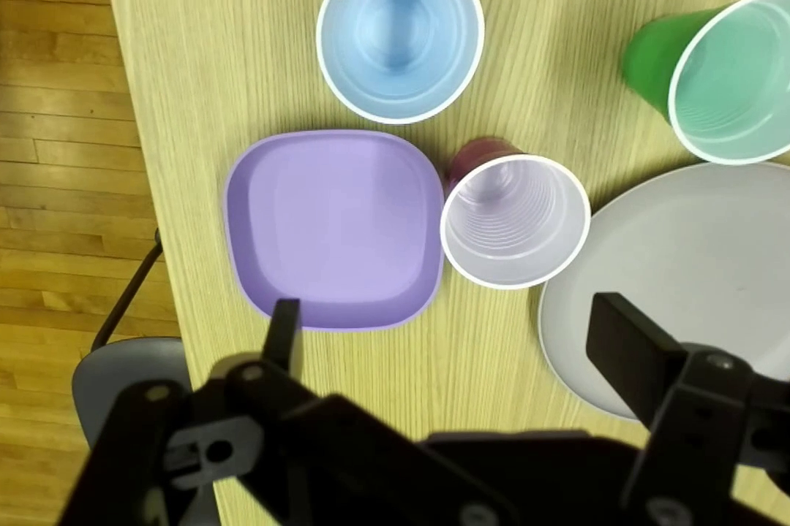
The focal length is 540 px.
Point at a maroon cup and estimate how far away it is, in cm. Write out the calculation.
Position in the image: (513, 226)
Edges: (483, 285), (537, 155)
Span in pixels = sqrt((537 - 483)**2 + (285 - 155)**2) = 141 px
True span ~ 10.6 cm
Distance from the camera = focal length * true span / span in pixels = 540 * 10.6 / 141 = 40.6 cm
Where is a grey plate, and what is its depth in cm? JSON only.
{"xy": [692, 271], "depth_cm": 46.1}
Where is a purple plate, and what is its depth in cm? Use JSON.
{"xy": [333, 220], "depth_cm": 47.4}
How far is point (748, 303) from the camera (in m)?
0.470
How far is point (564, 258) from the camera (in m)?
0.373
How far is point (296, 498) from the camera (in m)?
0.100
